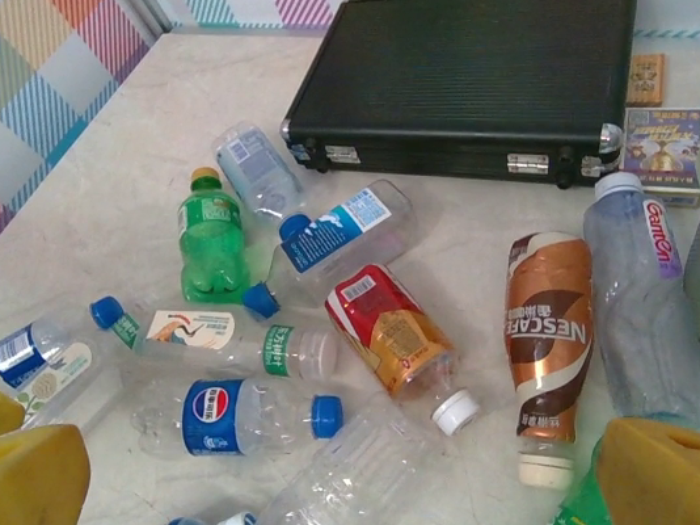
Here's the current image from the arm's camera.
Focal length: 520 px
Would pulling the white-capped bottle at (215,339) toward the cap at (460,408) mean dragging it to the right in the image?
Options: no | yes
yes
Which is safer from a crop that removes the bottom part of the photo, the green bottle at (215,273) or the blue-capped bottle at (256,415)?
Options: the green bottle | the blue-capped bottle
the green bottle
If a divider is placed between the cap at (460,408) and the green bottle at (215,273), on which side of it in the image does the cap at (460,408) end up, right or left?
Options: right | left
right
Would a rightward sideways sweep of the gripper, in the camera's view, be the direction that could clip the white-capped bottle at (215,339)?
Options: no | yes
no
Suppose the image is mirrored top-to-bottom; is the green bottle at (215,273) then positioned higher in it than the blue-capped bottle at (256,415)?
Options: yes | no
no
